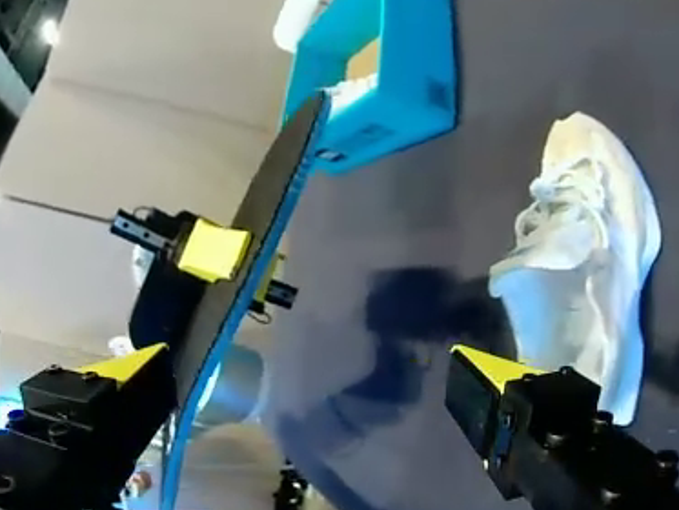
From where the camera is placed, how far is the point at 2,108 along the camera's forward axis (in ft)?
12.346

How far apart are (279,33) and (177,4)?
563 millimetres

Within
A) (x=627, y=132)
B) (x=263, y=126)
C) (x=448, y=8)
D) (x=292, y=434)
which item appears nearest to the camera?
(x=627, y=132)

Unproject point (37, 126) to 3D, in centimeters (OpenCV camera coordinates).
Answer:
(-138.5, -55.4, 128.2)

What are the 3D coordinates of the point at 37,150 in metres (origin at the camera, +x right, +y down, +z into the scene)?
(-1.342, -0.431, 1.269)

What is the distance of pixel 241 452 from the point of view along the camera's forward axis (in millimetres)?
2023

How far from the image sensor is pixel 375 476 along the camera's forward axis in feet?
1.705

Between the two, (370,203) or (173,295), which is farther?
(370,203)

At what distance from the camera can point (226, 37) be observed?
5.457 ft

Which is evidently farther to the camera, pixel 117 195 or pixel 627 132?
pixel 117 195

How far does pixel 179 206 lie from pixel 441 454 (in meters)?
1.513

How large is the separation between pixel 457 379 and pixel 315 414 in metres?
0.680

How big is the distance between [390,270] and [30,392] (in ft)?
1.823

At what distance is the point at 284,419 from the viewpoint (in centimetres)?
83.4

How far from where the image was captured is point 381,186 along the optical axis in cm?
65.7

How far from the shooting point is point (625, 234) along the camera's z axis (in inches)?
9.32

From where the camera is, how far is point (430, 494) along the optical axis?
42.2 cm
